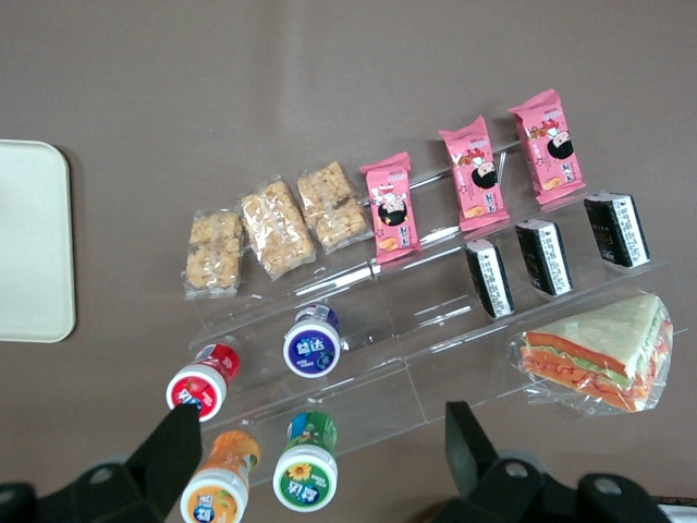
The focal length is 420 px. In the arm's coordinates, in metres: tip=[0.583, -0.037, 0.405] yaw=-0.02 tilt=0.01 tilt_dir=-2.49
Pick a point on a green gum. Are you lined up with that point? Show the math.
Green gum: pixel (305, 463)
Spot straight below the gripper: (349, 261)
Gap right in the picture ≈ -0.036 m
Gap up in the picture ≈ -0.144 m
Picture right, in the arm's axes = (cos(yaw), sin(yaw)) = (cos(-0.02), sin(-0.02)) = (1.000, -0.020)
Picture up, in the arm's axes = (-sin(yaw), cos(yaw)) = (0.020, 1.000)
Move = gap right × picture right + gap up × picture up = -0.036 × (1.000, -0.020) + (-0.144) × (0.020, 1.000) = (-0.039, -0.143) m
Goal = tip + move = (0.583, -0.037) + (-0.039, -0.143) = (0.544, -0.180) m
Length of the move = √((-0.039)² + (-0.143)²) = 0.148 m
Lined up (within 0.02 m)? 0.148 ≥ 0.02, so no
